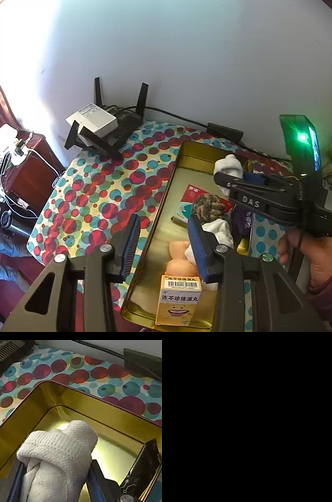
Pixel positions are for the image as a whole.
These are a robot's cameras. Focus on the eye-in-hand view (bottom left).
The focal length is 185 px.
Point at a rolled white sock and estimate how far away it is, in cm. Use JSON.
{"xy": [58, 471], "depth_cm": 9.6}
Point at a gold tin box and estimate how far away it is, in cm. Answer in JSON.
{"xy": [7, 435], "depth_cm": 20.0}
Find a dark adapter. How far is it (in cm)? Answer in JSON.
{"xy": [157, 367], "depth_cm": 21.7}
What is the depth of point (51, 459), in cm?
9.7
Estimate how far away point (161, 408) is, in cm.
20.1
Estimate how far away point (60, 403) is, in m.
0.232
